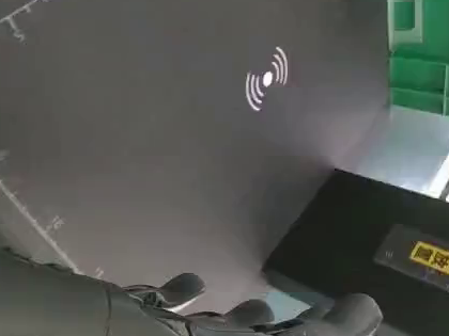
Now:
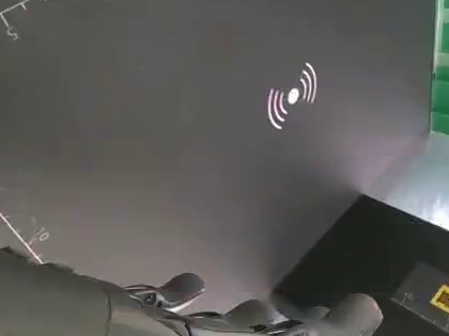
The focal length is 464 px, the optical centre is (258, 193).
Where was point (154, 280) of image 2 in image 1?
[157, 261]
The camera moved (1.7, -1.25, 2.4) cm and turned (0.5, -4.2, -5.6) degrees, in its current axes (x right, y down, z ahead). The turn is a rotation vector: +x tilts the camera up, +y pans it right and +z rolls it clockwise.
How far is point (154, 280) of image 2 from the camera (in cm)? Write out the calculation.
Match in image 1: (157, 261)
Lens distortion: small
With the camera's turn undone = (157, 261) rotated by (-0.5, 4.2, 5.6) degrees = (186, 256)
Parallax in x = 186 - 154 = 32 px
Pixels from centre = 186 - 258 = -72 px
Depth = (focal length * move right - pixels from centre * move ahead) / parallax = (464 * 1.7 - (-72) * 2.4) / 32 = (788.8 - (-172.8)) / 32 = 961.6 / 32 = 30.1 cm
